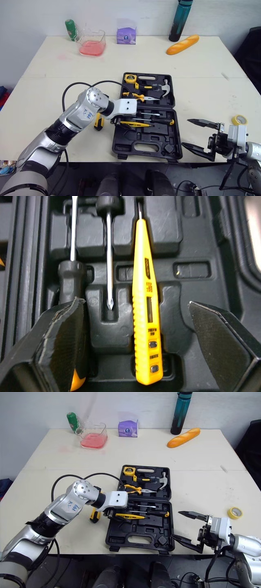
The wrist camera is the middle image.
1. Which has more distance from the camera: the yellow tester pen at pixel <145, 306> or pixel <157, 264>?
pixel <157, 264>
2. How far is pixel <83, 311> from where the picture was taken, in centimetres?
about 10.5 cm
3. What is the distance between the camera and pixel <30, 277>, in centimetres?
about 11.5 cm
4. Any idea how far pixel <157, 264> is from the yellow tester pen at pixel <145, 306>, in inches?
about 1.5 in
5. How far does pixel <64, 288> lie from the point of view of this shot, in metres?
about 0.114 m
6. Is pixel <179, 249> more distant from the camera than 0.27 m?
no
